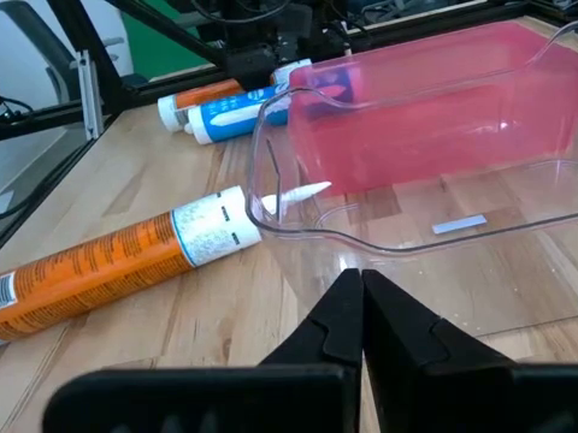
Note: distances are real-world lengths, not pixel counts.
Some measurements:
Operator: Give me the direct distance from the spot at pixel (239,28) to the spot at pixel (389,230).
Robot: In the real scene, the spot at pixel (239,28) and the spot at pixel (389,230) are separated by 343 mm, point to point.
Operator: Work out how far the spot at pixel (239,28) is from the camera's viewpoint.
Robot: From where the picture was taken, the spot at pixel (239,28) is about 490 mm away.
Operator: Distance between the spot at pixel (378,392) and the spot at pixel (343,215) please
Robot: The Euclidean distance from the spot at pixel (378,392) to the spot at pixel (343,215) measures 245 mm.
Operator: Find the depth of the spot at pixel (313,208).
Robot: From where the picture was taken, the spot at pixel (313,208) is about 327 mm away.
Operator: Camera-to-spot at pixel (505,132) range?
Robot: The depth of the spot at pixel (505,132) is 301 mm.
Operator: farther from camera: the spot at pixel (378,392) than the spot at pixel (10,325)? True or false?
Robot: false
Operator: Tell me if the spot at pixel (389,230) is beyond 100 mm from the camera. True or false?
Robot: true
